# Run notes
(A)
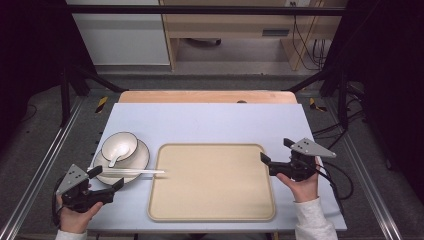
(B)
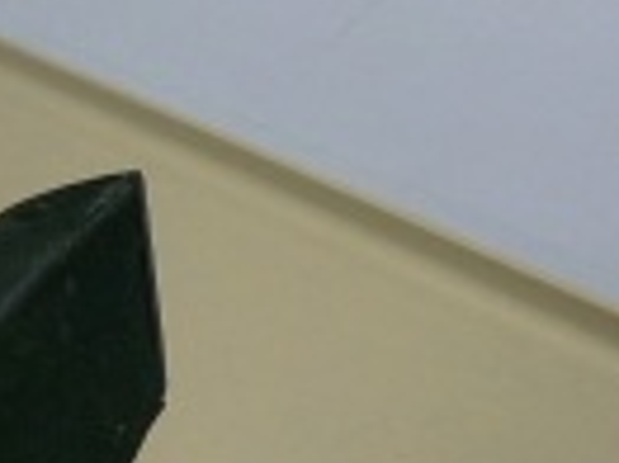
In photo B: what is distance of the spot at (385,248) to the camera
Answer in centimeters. Approximately 31.2 cm
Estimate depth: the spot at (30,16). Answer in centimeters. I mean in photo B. Approximately 45.0 cm
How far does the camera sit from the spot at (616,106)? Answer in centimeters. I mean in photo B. Approximately 34.8 cm
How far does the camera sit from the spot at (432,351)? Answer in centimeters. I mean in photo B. Approximately 28.2 cm
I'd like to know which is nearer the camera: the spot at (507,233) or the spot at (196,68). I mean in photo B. The spot at (507,233)
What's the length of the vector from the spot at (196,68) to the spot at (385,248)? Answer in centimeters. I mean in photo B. Approximately 13.1 cm
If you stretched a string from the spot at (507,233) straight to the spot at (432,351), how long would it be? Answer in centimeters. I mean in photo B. Approximately 5.1 cm
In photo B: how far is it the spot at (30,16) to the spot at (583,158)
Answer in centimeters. Approximately 24.5 cm
